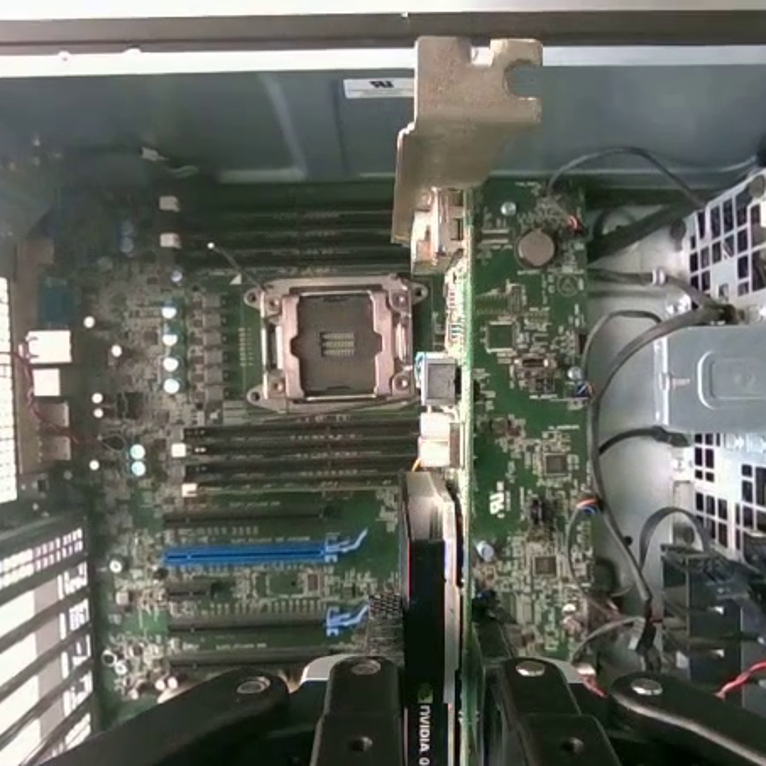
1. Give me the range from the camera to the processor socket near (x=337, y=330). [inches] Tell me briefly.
14.7 inches, roughly.
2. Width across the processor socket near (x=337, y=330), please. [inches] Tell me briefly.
Close to 3.3 inches.
